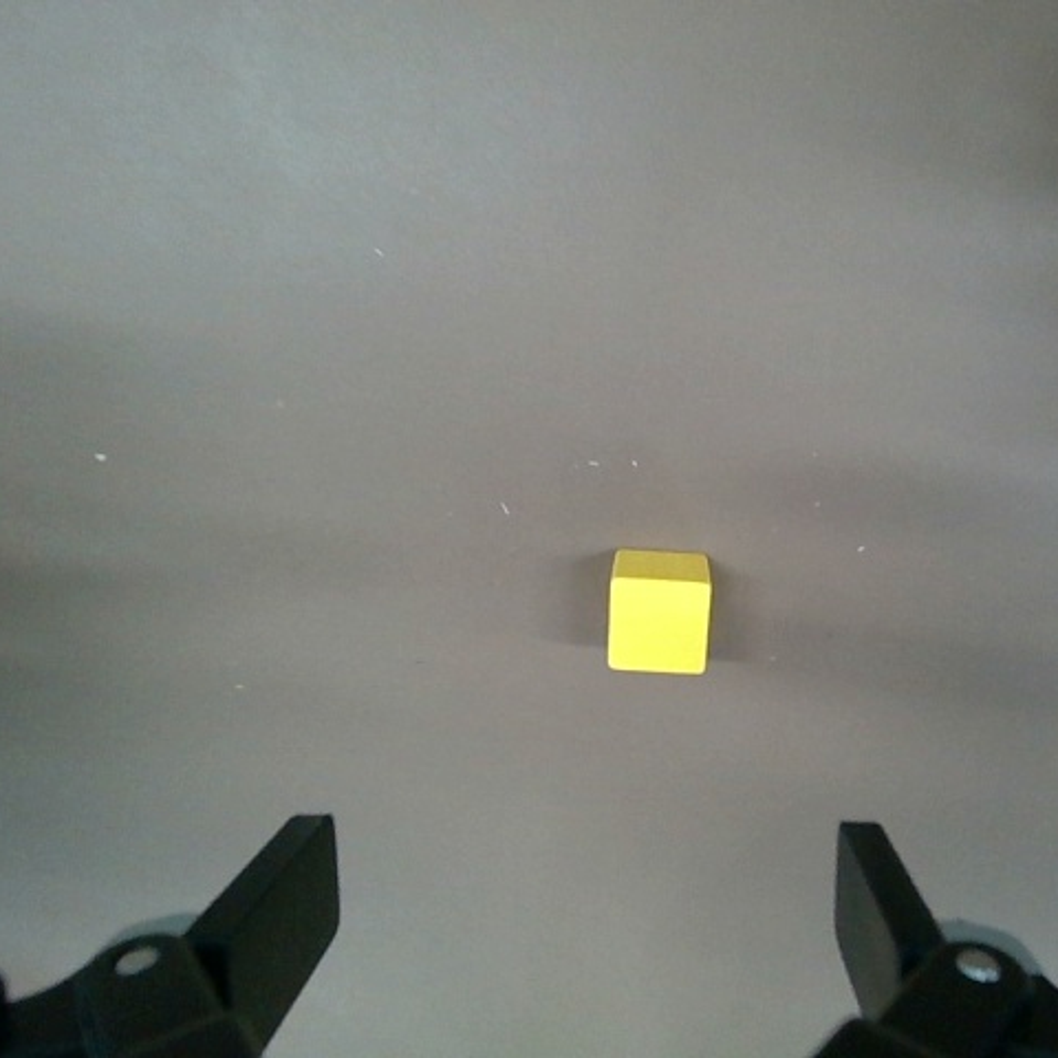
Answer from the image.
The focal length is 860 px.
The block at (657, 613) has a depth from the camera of forty-three centimetres.
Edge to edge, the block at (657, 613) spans five centimetres.
